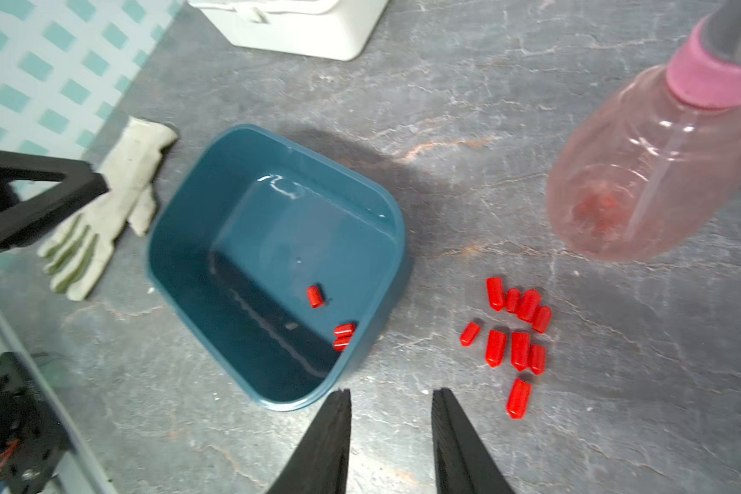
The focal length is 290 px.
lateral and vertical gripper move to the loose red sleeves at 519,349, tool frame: 90 mm right / 63 mm down
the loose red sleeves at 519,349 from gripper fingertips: 142 mm
